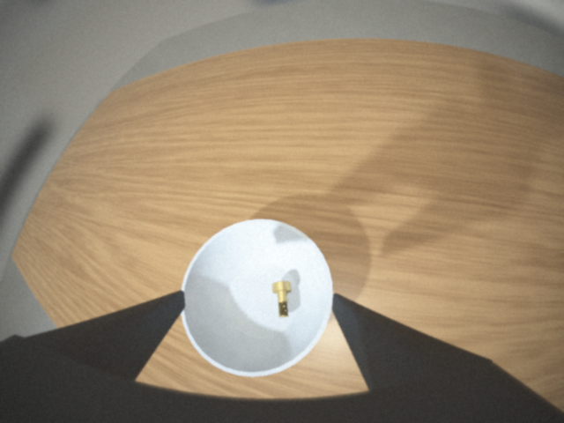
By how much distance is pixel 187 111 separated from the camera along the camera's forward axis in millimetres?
386

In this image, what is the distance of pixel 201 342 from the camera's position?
165mm

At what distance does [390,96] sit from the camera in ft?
0.918

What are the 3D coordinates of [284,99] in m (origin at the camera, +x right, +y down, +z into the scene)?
(0.003, -0.158, 0.327)

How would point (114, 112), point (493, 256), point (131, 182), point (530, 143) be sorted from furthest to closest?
point (114, 112), point (131, 182), point (530, 143), point (493, 256)

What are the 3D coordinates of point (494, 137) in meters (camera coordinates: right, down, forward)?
(0.251, -0.088, 0.211)

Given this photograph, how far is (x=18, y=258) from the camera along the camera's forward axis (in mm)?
374

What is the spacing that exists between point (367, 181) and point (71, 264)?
1.416 ft

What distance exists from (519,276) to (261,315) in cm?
22.8

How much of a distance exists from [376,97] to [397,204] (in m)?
0.161

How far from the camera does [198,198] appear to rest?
274 millimetres

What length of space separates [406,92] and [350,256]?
235mm

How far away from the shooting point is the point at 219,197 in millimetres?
266

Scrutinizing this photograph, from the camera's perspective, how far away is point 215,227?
0.248 metres

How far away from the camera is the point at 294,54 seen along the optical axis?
39.7cm

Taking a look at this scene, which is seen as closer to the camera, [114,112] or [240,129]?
[240,129]

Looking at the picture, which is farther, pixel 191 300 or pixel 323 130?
pixel 323 130

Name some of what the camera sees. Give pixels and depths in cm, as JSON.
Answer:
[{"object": "bowl", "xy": [246, 300], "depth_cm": 19.8}, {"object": "bolt", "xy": [282, 296], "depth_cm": 18.1}]
